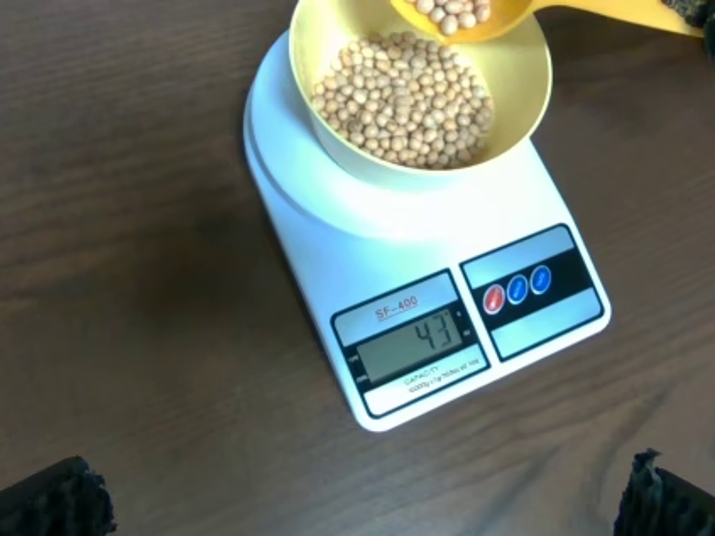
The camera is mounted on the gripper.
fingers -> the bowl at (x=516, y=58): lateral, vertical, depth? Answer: The hand-frame displacement from the fingertips to the bowl at (x=516, y=58) is 7.2 cm right, 6.2 cm up and 22.2 cm forward.
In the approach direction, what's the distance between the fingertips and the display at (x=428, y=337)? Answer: The gripper's remaining advance to be level with the display at (x=428, y=337) is 17.1 cm.
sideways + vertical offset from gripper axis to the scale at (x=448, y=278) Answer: The alignment correction needed for the scale at (x=448, y=278) in the gripper's own frame is 4.1 cm right and 4.0 cm down.
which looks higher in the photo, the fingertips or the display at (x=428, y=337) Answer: The display at (x=428, y=337) is higher in the photo.
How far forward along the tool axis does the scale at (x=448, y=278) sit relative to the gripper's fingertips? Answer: The remaining forward travel before the fingers are even with the scale at (x=448, y=278) is 18.9 cm.
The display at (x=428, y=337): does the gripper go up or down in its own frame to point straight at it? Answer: In the gripper frame, pointing straight at the display at (x=428, y=337) requires the gripper to move down.
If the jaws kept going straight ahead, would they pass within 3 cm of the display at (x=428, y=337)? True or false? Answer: false
